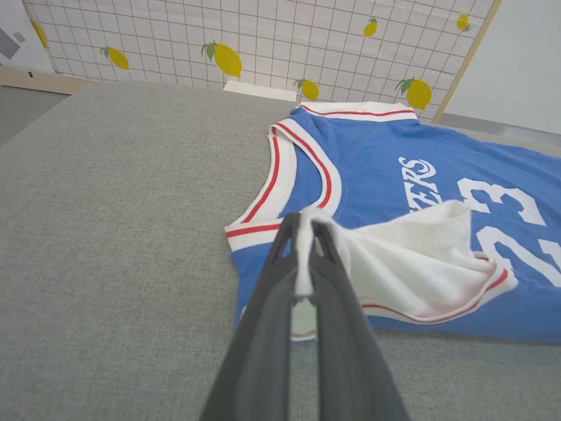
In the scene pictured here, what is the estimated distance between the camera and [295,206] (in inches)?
9.81

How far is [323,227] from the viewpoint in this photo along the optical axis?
0.091 meters

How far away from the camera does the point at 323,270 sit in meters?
0.076

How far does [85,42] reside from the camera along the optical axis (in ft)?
2.794

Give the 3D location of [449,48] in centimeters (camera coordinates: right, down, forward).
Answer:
(47.9, -45.9, 75.5)

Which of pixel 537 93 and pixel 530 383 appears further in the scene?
pixel 537 93

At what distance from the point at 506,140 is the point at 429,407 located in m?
0.431

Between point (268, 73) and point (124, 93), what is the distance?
0.582m

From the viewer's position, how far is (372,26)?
29.04 inches

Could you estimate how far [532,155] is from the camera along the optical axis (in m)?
0.365

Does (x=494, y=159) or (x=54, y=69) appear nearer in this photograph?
(x=494, y=159)

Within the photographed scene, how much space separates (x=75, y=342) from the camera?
0.172 metres

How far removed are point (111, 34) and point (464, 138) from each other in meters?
0.980

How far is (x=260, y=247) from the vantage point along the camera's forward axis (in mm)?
206

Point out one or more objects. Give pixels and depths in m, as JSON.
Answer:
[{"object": "lemon-patterned grid panel", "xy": [269, 40], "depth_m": 0.794}]

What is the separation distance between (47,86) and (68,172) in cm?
102.6

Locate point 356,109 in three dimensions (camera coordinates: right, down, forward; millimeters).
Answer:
(101, -134, 366)

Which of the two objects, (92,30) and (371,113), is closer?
(371,113)
